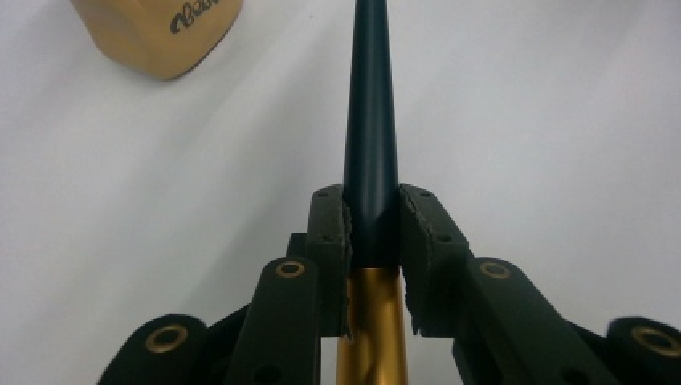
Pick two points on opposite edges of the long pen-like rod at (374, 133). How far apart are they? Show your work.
True size: about 1.2 cm
Endpoints: (347, 133), (394, 133)
Size in the image = 394 - 347 = 47 px
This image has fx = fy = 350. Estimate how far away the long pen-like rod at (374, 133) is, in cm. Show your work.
Distance = focal length * true size / size in the image = 350 * 1.2 / 47 = 8.9 cm
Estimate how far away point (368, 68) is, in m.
0.09
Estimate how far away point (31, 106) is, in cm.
19.1
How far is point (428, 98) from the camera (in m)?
0.19
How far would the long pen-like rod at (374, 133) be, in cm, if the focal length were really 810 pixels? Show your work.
Distance = focal length * true size / size in the image = 810 * 1.2 / 47 = 20.7 cm
